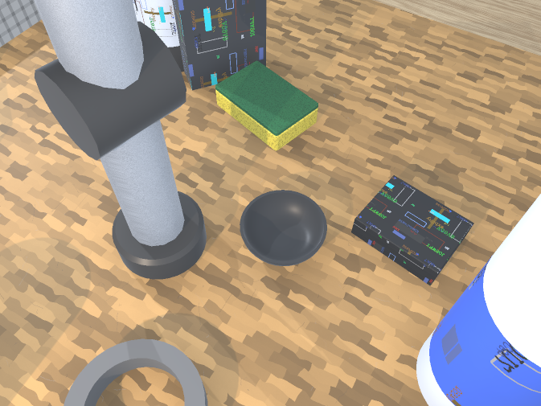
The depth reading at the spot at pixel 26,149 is 21.5 inches.
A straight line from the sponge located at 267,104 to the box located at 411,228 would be 8.3 inches long.
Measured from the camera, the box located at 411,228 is 18.1 inches away.
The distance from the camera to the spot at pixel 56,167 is 20.9 inches.
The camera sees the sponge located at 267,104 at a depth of 21.5 inches.
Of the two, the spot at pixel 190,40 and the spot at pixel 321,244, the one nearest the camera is the spot at pixel 321,244.
